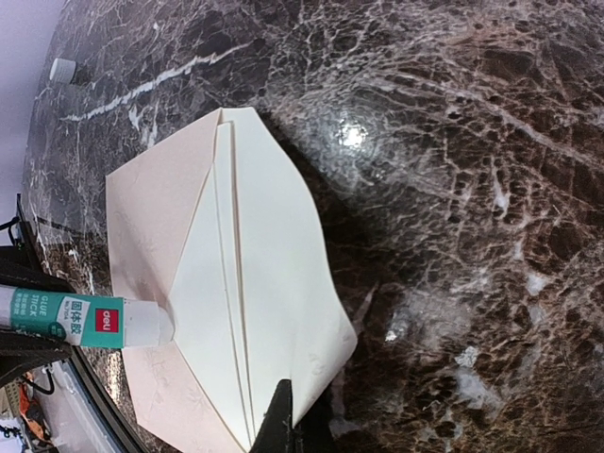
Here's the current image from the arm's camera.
In the tool frame, the glue stick at [75, 316] is offset from the fingertips by 9.0 cm left, 0.7 cm up and 2.0 cm forward.
Lining the jaws up with the small white cap at [62, 68] requires a translation of 22.8 cm left and 12.7 cm up.
Projected onto the approach axis, the distance from the fingertips to the small white cap at [62, 68] comes to 21.7 cm.
